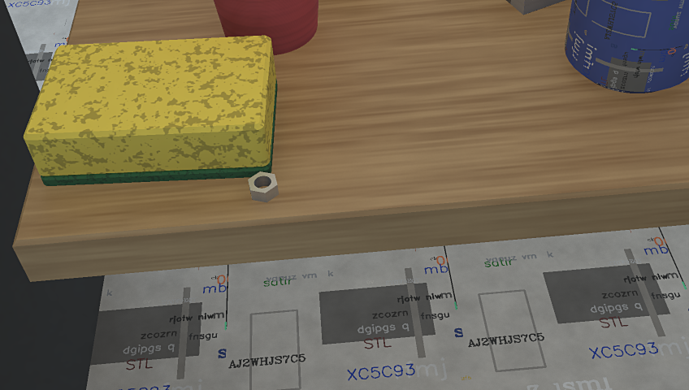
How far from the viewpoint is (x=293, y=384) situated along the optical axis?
130.7cm

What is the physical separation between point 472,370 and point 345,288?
0.26 meters

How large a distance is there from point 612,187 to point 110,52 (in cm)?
25.6

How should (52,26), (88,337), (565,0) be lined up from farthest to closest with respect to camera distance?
(52,26)
(88,337)
(565,0)

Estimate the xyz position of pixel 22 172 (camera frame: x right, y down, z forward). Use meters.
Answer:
(-0.429, -0.030, 1.127)

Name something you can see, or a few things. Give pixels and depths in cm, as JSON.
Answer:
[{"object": "sponge", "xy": [155, 111], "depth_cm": 39.6}]

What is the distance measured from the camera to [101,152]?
0.40 m

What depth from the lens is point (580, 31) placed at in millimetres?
429

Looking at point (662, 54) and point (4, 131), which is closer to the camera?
point (662, 54)

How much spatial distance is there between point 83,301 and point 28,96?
1.148 feet

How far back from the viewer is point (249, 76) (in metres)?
0.41

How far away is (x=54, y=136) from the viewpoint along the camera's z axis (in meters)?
0.39

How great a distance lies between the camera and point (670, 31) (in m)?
0.40

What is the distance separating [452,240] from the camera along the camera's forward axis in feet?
1.34

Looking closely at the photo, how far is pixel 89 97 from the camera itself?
0.41 meters

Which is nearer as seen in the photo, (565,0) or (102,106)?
(102,106)

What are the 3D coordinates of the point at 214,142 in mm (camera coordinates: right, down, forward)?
(-60, -24, 391)

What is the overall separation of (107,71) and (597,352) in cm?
108.0
